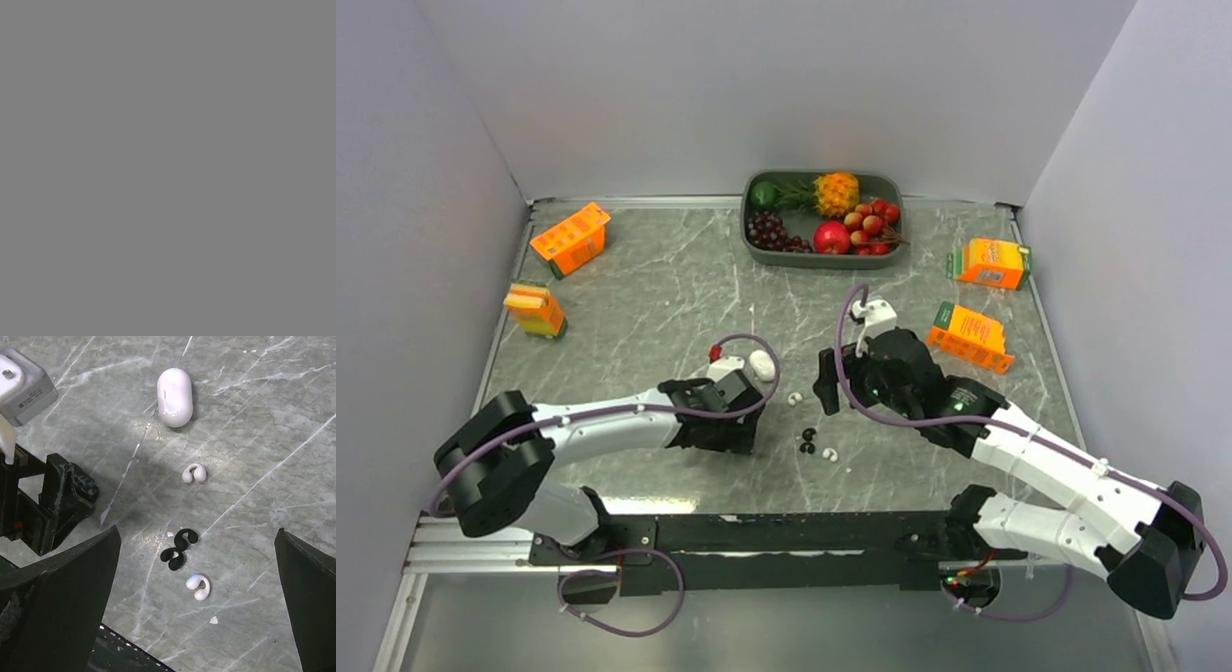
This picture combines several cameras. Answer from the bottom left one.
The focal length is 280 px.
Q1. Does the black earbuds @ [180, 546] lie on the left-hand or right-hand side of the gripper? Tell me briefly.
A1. To grasp the black earbuds @ [180, 546], the jaws have to slide left.

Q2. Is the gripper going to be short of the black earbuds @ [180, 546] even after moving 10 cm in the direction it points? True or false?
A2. False.

